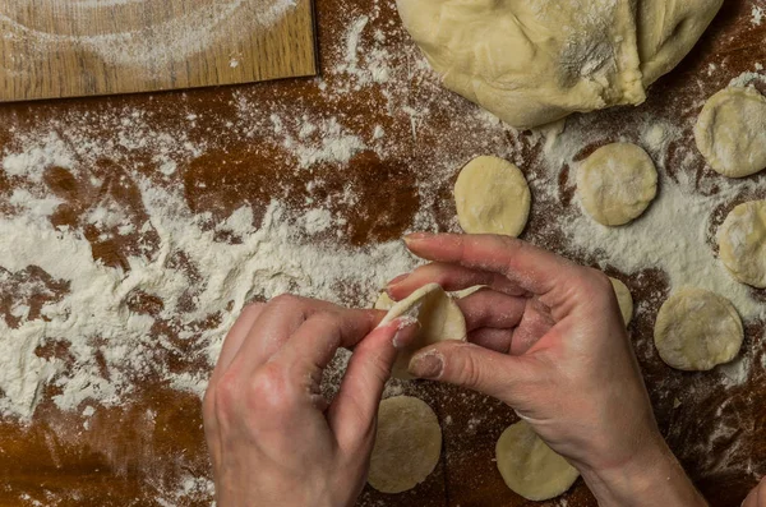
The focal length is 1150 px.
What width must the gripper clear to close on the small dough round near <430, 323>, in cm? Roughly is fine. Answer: 5 cm
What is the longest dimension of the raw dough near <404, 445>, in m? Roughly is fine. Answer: 0.05 m
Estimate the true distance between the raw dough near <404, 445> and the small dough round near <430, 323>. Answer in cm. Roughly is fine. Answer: 10 cm
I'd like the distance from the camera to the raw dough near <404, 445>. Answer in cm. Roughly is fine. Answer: 61 cm
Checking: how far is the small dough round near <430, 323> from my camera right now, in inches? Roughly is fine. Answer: 21 in
